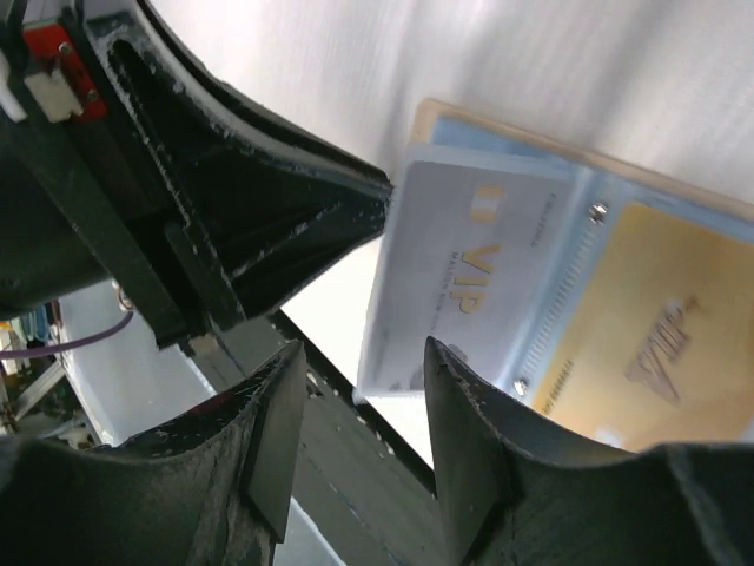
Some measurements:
Straight-line range from the fingertips to the gold credit card: 91 millimetres.
